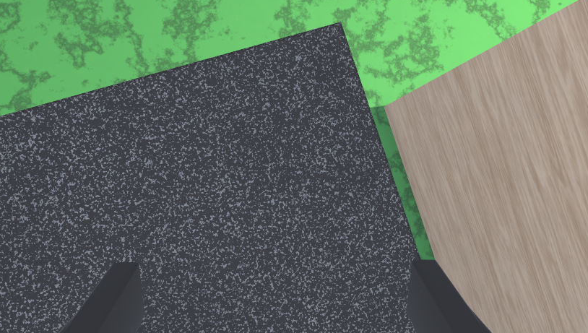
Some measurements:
1. Which one is more in the foreground, the spot at pixel (x=50, y=53) or the spot at pixel (x=235, y=296)?
the spot at pixel (x=235, y=296)
2. What depth does the camera see the spot at pixel (x=250, y=331) at?
approx. 0.21 m
3. Taking the spot at pixel (x=160, y=200) as the closer one, how much farther is the spot at pixel (x=383, y=102)?
approx. 0.87 m
4. Need depth of the spot at pixel (x=26, y=246) from the camera.
approx. 0.20 m
